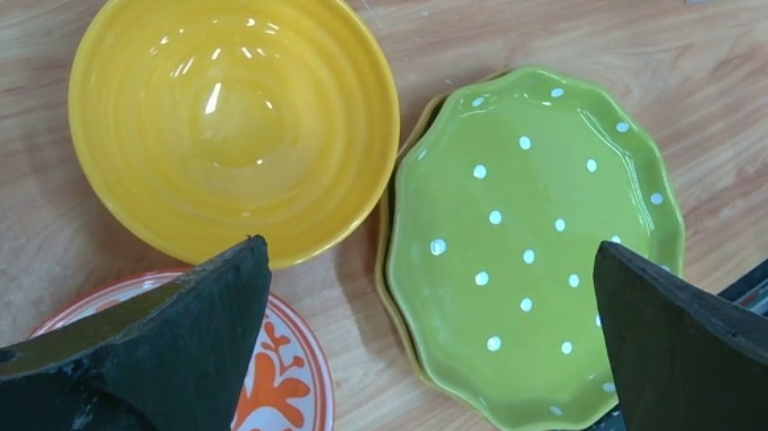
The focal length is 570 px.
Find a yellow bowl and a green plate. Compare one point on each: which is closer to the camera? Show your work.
Yellow bowl: at (234, 103), depth ≈ 24.8 cm
Green plate: at (532, 175), depth ≈ 32.1 cm
Comparison: 24.8 < 32.1
Closer: yellow bowl
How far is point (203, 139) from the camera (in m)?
0.241
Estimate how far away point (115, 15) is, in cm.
20.3
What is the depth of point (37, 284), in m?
0.226
